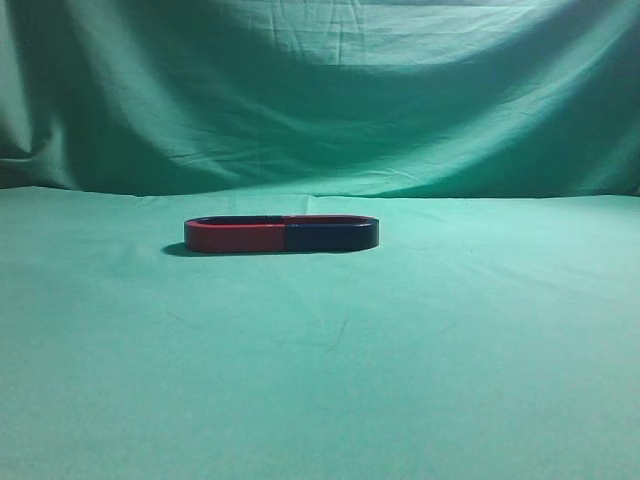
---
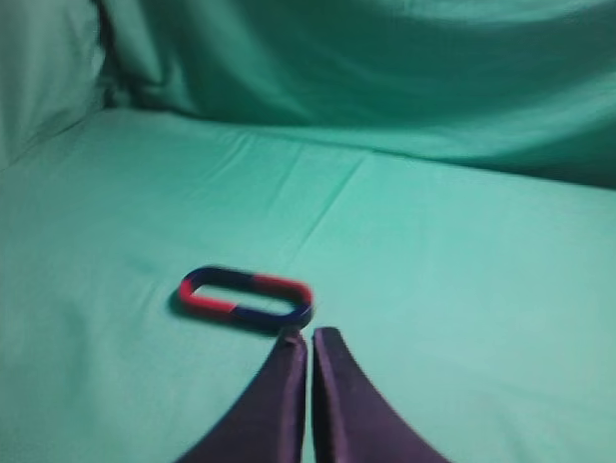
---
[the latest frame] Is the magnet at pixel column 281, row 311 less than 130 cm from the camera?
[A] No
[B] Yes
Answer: B
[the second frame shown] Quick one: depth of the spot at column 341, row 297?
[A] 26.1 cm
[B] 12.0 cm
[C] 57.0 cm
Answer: C
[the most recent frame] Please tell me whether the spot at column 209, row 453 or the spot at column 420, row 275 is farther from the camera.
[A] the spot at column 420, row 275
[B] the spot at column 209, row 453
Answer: A
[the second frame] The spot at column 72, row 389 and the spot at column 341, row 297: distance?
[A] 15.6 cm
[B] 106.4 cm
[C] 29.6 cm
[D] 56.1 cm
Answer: C
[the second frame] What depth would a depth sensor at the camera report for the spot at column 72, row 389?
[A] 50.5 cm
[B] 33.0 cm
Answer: A
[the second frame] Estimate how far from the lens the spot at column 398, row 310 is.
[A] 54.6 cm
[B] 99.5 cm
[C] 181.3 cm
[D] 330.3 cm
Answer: A
